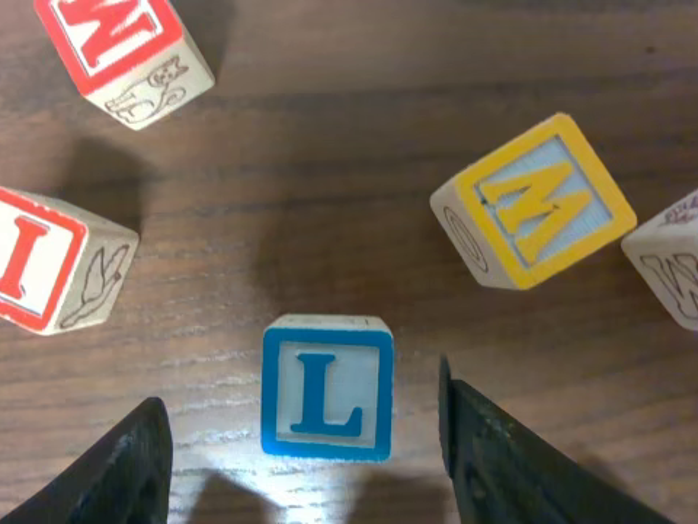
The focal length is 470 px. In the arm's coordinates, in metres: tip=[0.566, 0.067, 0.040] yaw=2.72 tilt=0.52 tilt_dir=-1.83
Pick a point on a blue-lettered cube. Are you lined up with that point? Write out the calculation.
Blue-lettered cube: at (694, 252)
Going straight down, the gripper lands at: (297, 418)
Error right in the image ≈ 0.089 m
Error up in the image ≈ 0.037 m
Image right, in the arm's axes = (cos(yaw), sin(yaw)) = (cos(2.72), sin(2.72)) = (-0.912, 0.409)
Image up, in the arm's axes = (-sin(yaw), cos(yaw)) = (-0.409, -0.912)
Move = error right * image right + error up * image up = 0.089 * (-0.912, 0.409) + 0.037 * (-0.409, -0.912) = (-0.096, 0.003) m
New position = tip + move = (0.566, 0.067) + (-0.096, 0.003) = (0.470, 0.070) m
Distance to move = sqrt((-0.096)^2 + 0.003^2) = 0.096 m
Lined up (within 0.02 m)? 0.096 >= 0.02, so no
